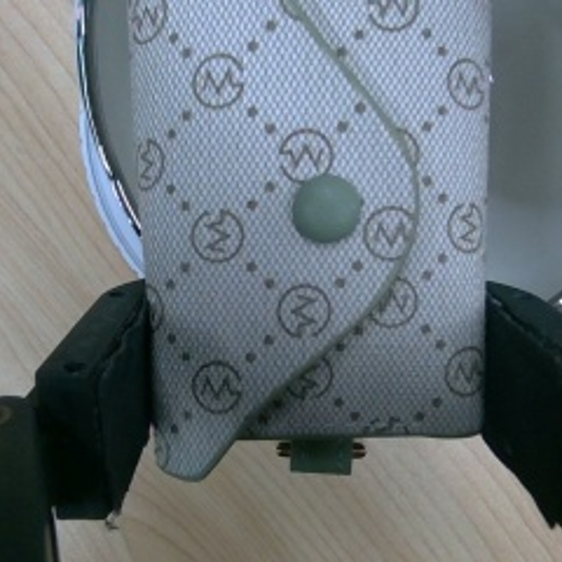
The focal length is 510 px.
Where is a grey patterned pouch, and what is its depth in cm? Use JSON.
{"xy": [312, 101], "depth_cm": 7.6}
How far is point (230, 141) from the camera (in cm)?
7.7
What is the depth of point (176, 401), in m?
0.085
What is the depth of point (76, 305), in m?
0.192
